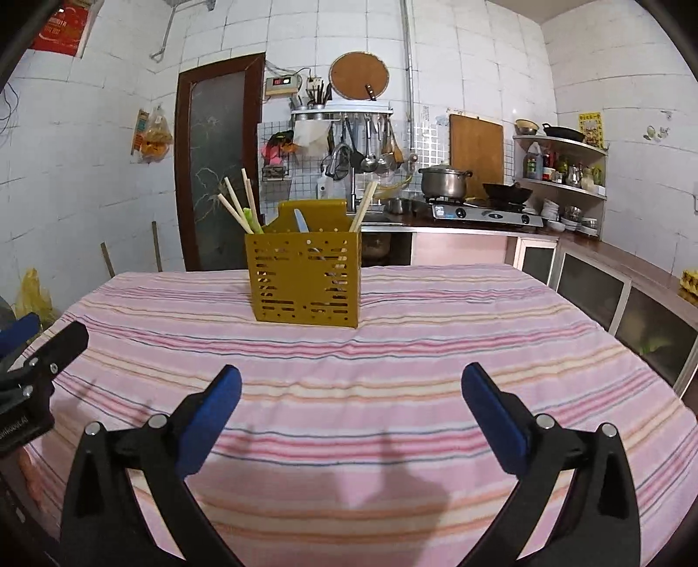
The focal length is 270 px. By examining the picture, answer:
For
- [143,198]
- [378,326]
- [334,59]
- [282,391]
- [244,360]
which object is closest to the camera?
[282,391]

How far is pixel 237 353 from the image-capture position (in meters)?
0.290

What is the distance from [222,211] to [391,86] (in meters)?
1.360

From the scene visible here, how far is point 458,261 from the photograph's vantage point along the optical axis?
1230 mm

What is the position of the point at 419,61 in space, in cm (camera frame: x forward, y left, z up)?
(125.5, -46.1, 147.4)

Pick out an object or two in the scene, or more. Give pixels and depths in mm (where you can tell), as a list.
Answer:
- blue-grey utensil [301, 221]
- pot [445, 184]: 1201 mm
- green-handled utensil [252, 220]: 331 mm

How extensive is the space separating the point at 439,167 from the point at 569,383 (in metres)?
1.228

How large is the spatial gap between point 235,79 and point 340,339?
6.034ft

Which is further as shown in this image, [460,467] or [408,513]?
[460,467]

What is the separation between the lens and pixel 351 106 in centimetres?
133.2

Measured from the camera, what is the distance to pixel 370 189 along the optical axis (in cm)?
38.0

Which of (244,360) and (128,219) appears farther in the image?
(128,219)

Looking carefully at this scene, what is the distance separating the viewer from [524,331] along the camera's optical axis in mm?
310

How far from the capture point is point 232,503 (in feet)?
0.407

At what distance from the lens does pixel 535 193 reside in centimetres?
155.9

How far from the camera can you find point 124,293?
428 millimetres

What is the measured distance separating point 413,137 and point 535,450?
5.657 ft

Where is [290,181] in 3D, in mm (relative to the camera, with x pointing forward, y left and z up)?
(1524, 358, 639)
